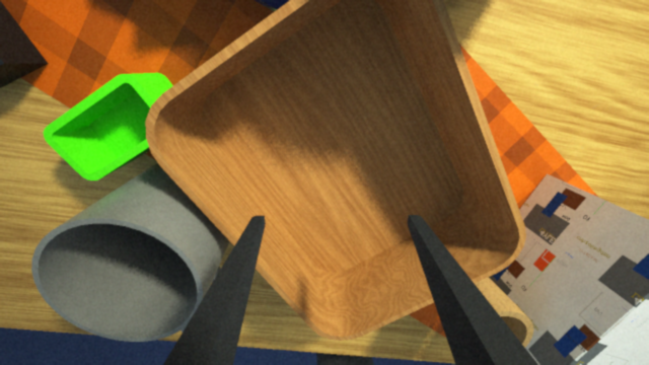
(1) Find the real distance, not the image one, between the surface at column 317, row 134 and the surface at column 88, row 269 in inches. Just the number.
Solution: 7.0
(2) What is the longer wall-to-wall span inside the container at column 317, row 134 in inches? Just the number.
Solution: 7.7
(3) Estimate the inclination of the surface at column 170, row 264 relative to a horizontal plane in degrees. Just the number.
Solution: 90
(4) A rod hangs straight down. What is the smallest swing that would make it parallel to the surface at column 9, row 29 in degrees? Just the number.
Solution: 0
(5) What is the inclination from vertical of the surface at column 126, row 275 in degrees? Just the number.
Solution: 0
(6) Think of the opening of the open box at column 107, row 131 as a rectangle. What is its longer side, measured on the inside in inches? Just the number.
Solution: 2.6
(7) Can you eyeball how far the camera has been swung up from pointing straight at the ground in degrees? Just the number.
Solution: 23
